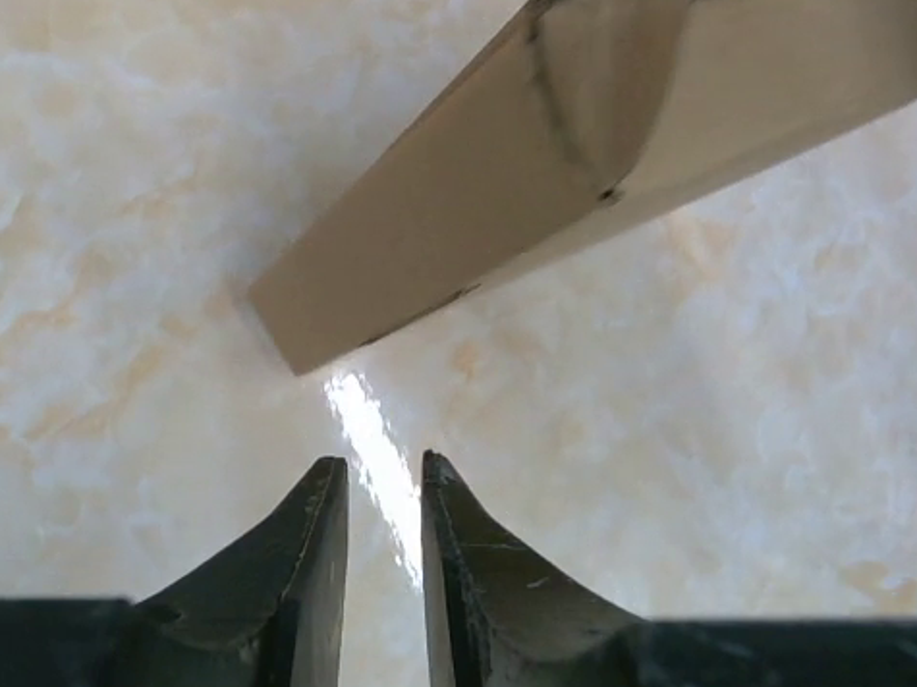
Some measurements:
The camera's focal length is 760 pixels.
To line up with the cardboard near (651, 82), the gripper must shift right.
The cardboard lies ahead of the gripper tips, along the gripper axis, by 27 mm.
